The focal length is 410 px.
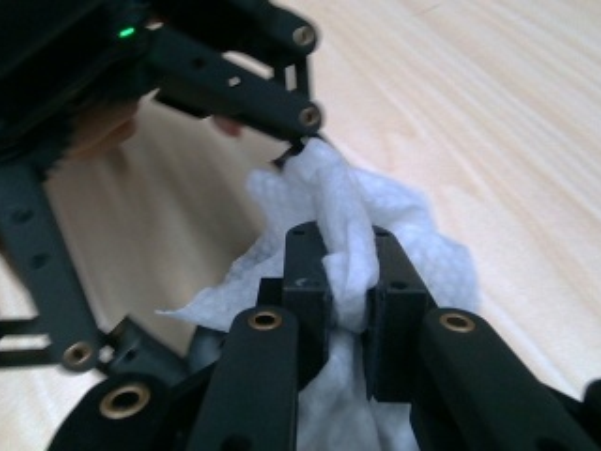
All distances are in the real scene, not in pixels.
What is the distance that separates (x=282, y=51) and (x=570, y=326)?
0.133 m

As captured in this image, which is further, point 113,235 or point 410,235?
point 113,235

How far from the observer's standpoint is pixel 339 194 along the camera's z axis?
94 mm

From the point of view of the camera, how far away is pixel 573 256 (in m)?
0.157

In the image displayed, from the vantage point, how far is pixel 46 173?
0.293 feet

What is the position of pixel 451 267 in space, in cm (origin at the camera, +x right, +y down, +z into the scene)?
(3.9, 1.1, 10.5)

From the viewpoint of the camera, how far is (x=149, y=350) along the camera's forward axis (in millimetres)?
93

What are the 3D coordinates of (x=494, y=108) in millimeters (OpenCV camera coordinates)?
(93, -56, 196)

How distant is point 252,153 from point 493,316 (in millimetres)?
116

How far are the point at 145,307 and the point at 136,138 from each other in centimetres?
8.2

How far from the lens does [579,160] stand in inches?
7.09

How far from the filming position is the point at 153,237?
15.9 centimetres

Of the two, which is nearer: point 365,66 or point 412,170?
point 412,170

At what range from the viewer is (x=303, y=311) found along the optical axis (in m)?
0.075

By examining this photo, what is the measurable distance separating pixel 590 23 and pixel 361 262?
24.5 centimetres

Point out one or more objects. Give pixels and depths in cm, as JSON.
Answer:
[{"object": "crumpled white wipe", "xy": [340, 198], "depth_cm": 9.3}]

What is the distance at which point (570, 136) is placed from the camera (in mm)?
187

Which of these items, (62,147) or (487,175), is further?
(487,175)
